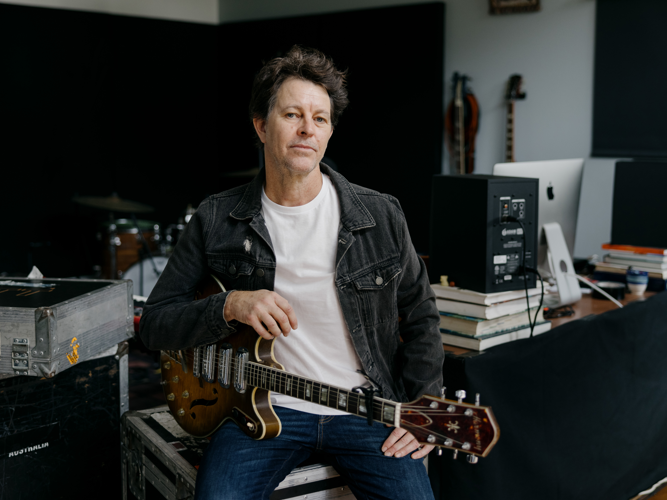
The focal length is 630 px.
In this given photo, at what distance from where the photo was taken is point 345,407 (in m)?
1.28

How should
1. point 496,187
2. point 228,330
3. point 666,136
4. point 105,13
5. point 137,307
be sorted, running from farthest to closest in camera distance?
1. point 105,13
2. point 666,136
3. point 137,307
4. point 496,187
5. point 228,330

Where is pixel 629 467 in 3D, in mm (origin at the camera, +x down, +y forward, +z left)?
(727, 2111, -987)

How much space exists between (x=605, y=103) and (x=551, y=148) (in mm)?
484

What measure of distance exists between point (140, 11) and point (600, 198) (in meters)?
4.79

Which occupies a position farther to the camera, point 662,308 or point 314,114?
point 662,308

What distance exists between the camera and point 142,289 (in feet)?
15.8

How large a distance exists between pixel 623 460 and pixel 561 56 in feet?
11.0

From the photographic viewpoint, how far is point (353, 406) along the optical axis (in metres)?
1.26

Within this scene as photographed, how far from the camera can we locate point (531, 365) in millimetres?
1750

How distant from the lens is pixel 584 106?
4.51m

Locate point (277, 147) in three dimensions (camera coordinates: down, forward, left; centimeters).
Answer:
(-25, 154, 14)

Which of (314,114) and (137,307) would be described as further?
(137,307)

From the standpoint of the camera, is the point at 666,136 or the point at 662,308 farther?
the point at 666,136

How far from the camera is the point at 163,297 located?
5.16 ft

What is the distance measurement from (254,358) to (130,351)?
301cm

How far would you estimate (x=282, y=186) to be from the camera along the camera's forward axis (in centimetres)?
158

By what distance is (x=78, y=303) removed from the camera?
171 centimetres

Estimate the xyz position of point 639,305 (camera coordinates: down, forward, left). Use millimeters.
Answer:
(188, 2136, -1033)

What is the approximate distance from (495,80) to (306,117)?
383 centimetres

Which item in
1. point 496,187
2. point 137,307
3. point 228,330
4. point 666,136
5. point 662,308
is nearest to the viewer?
point 228,330

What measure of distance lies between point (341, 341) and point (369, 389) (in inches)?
11.9

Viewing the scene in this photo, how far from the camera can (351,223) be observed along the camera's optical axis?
155 cm
